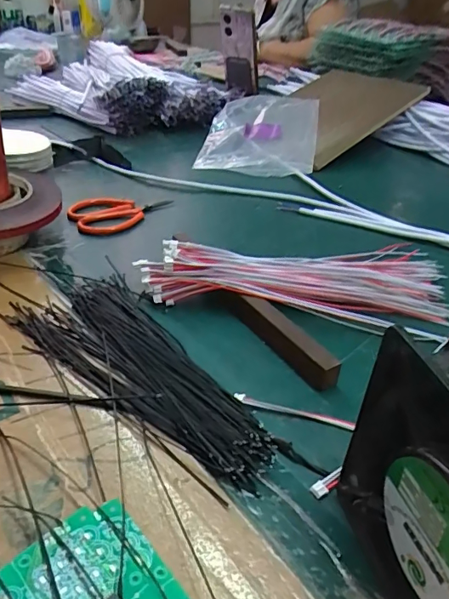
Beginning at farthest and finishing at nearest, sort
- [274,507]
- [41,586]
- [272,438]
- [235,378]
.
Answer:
[235,378] → [272,438] → [274,507] → [41,586]

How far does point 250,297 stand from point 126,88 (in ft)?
1.722

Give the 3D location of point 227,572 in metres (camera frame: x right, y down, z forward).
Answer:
(0.001, 0.129, 0.226)

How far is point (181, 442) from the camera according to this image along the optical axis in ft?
0.917

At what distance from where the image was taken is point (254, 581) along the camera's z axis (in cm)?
22.2

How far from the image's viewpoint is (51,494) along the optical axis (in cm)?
25.4

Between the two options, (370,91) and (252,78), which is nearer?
(370,91)

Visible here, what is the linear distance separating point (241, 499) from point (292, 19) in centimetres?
145.2

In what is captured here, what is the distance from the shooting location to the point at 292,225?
1.774 ft

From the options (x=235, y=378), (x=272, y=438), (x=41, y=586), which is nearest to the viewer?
(x=41, y=586)

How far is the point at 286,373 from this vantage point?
0.342m

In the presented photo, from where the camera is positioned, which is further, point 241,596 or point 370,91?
point 370,91

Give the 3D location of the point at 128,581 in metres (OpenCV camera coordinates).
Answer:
(-0.042, 0.122, 0.208)

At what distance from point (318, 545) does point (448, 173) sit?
62.7 centimetres

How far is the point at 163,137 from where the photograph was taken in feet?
2.677

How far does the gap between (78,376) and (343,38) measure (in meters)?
0.891

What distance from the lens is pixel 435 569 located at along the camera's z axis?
0.181 metres

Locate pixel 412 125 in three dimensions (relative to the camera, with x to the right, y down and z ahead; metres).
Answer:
(0.305, -0.283, 0.779)

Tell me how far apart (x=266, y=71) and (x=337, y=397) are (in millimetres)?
1196

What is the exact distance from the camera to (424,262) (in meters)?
0.469

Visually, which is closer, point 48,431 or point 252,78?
point 48,431

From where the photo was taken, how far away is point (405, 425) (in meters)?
0.212

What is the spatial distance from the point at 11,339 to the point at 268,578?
0.785 ft
